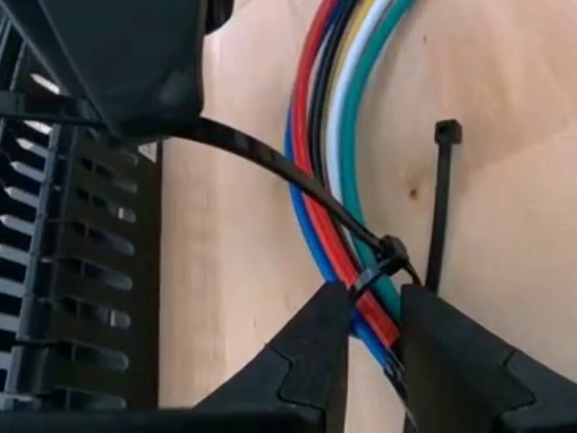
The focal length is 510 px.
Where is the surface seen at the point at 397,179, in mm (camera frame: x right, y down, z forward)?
(33, -11, 150)

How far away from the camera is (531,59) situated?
0.138m

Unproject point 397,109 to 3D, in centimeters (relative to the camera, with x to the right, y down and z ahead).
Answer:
(3.5, -3.4, 16.1)

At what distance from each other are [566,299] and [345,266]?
0.181ft

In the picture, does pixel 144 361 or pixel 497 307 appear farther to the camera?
pixel 144 361

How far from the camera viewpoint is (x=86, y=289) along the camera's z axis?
0.171 m

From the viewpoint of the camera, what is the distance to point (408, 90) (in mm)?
162

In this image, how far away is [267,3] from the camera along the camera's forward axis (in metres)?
0.237

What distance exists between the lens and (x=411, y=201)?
0.144 metres

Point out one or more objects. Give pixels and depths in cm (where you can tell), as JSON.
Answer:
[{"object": "cables", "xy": [356, 81]}, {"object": "looped ziptie", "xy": [381, 259], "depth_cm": 13.3}]

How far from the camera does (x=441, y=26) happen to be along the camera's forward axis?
0.164m

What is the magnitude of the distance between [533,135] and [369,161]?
50mm

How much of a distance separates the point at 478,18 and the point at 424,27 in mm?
19

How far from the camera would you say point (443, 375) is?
7.6 cm

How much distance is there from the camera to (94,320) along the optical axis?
0.170 meters

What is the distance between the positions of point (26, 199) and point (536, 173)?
198 millimetres

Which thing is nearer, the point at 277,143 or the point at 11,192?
the point at 277,143

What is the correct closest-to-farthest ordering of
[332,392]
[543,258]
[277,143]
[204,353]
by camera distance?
[332,392] < [543,258] < [204,353] < [277,143]
